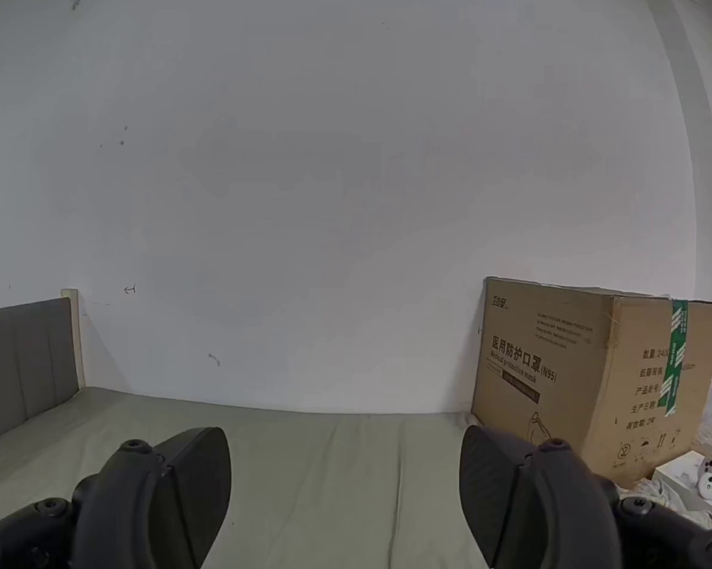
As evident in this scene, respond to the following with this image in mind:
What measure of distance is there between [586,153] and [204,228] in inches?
58.67

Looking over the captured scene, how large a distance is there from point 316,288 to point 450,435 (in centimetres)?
63.7

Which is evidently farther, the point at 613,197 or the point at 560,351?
the point at 613,197

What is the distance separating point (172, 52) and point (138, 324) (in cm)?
104.2

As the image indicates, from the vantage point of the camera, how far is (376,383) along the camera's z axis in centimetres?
111.9

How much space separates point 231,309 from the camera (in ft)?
3.485

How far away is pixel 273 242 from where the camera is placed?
1.062 metres

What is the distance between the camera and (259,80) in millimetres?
1016

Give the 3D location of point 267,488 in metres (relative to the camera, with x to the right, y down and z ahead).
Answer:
(-0.196, 0.457, 0.650)

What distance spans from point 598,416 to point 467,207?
2.568ft

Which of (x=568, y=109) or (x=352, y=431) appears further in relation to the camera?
(x=568, y=109)

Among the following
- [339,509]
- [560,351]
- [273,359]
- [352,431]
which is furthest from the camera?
[273,359]

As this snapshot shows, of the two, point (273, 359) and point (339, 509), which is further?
point (273, 359)

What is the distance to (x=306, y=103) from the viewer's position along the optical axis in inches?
40.85

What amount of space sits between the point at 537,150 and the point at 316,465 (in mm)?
1288

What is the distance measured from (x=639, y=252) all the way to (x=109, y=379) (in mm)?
2270

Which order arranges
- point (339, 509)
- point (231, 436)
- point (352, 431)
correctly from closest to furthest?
point (339, 509), point (231, 436), point (352, 431)

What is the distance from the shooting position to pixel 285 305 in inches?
42.44

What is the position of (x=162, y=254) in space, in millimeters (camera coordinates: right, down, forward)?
(-659, -106, 1026)

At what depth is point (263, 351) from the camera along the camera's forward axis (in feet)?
3.541

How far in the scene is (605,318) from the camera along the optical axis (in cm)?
54.8

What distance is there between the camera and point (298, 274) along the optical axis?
3.530 ft

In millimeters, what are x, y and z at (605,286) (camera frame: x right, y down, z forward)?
(1041, 6, 1164)
